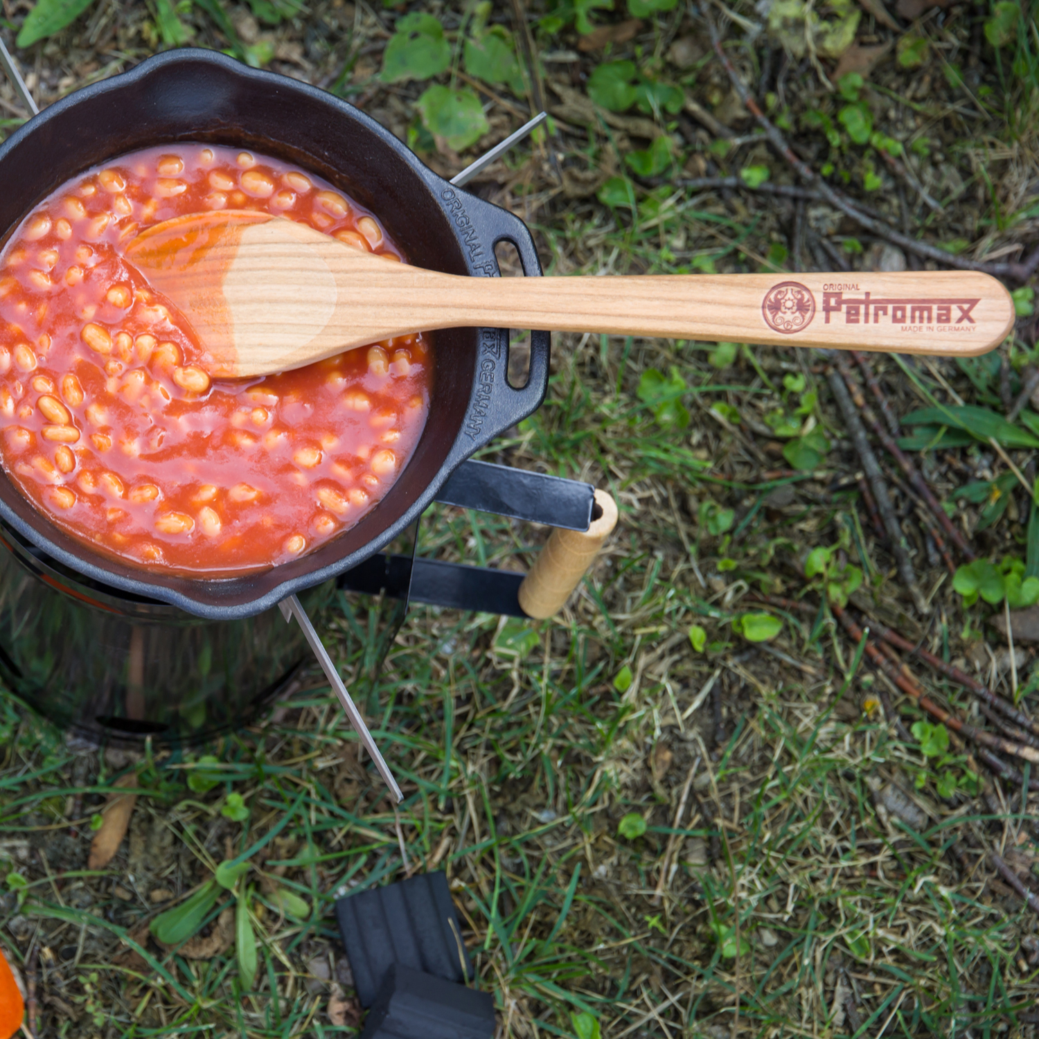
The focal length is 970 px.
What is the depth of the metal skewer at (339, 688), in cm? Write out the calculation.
Edge pixels: (285, 598), (395, 802)
Actual span ≈ 38.4 cm
Span in the image = √((395 - 285)² + (802 - 598)²) = 232 px
Depth = focal length · actual span / span in the image = 970 · 38.4 / 232 = 160.6 cm
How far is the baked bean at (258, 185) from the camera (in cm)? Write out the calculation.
Edge pixels: (240, 184), (273, 184)
Actual span ≈ 5.8 cm
Span in the image = 273 - 240 = 33 px
Depth = focal length · actual span / span in the image = 970 · 5.8 / 33 = 170.5 cm
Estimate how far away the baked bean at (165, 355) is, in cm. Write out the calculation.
Edge pixels: (149, 359), (182, 359)
Actual span ≈ 5.3 cm
Span in the image = 182 - 149 = 33 px
Depth = focal length · actual span / span in the image = 970 · 5.3 / 33 = 155.8 cm
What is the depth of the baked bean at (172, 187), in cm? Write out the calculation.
Edge pixels: (153, 188), (186, 187)
Actual span ≈ 5.7 cm
Span in the image = √((186 - 153)² + (188 - 187)²) = 33 px
Depth = focal length · actual span / span in the image = 970 · 5.7 / 33 = 167.5 cm
